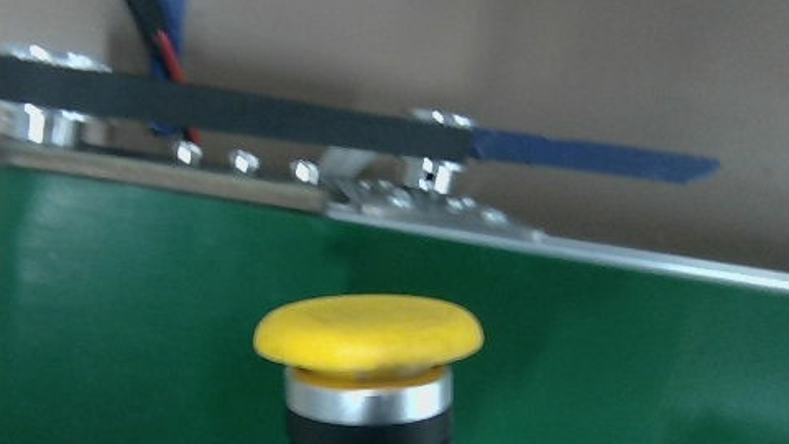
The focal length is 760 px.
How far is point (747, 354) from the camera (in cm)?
20.1
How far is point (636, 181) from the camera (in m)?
0.258
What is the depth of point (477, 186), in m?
0.255
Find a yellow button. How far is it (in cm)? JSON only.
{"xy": [367, 336], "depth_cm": 13.8}
